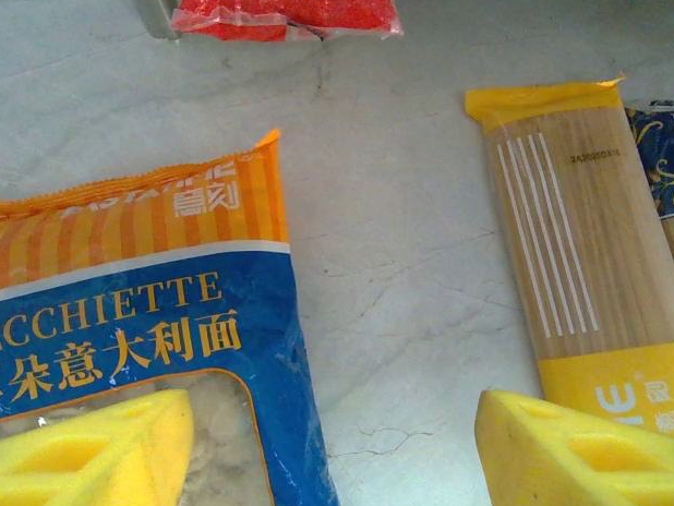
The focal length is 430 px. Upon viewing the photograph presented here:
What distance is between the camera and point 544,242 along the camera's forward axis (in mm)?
224

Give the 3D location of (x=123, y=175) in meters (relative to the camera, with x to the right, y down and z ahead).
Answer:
(-0.116, -0.043, 0.231)

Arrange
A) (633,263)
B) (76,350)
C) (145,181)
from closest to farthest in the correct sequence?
(76,350) < (145,181) < (633,263)

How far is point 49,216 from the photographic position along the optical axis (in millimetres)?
180

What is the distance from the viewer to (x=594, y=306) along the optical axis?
213 mm

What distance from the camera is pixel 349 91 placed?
25.9cm

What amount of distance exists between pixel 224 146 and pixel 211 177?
0.209 ft

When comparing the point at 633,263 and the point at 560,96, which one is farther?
the point at 560,96

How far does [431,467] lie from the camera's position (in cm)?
20.9

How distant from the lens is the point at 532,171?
232 mm

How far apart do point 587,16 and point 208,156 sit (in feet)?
0.89

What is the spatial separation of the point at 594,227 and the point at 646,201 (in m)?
0.03

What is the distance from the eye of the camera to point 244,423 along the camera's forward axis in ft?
0.52

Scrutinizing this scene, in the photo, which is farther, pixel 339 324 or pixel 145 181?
pixel 339 324

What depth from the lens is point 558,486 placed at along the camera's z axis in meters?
0.06

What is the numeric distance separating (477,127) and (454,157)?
0.088 feet

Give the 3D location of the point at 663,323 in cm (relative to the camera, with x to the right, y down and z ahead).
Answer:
(15.8, 3.4, 20.6)
